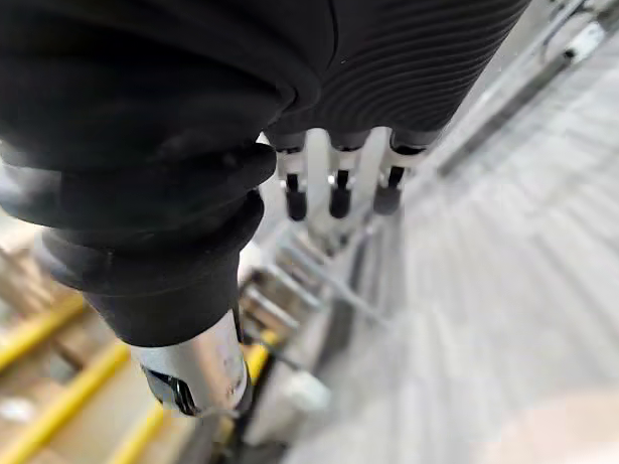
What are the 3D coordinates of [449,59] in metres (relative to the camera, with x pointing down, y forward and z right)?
(-0.036, 0.066, 0.029)

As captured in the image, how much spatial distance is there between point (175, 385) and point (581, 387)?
0.75m

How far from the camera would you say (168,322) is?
3.48 inches

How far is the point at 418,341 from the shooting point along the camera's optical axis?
99.8 centimetres

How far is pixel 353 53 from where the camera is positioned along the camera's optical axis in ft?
0.21

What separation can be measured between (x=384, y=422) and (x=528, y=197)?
0.86 metres

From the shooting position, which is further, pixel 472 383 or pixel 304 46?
pixel 472 383

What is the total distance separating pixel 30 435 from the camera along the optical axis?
4.102ft

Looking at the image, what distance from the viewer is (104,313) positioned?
0.08 meters

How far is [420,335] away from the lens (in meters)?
1.01

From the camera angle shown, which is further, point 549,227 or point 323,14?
point 549,227

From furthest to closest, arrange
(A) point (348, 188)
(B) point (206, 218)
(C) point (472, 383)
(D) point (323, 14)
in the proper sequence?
(C) point (472, 383)
(A) point (348, 188)
(B) point (206, 218)
(D) point (323, 14)

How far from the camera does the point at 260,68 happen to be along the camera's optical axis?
54 millimetres

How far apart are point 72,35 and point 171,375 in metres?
0.10

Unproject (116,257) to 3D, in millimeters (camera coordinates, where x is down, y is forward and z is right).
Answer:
(6, 69, -44)

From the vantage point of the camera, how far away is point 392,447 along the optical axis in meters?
0.81

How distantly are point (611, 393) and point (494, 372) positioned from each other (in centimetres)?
23.2

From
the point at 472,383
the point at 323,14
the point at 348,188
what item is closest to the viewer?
the point at 323,14

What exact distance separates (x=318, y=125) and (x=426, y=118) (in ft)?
0.10

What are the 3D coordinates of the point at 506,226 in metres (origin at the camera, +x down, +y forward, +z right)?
(-0.015, 1.031, 0.656)

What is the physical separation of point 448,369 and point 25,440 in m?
1.75

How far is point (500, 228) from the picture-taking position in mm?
1050

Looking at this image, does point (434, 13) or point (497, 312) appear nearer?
point (434, 13)
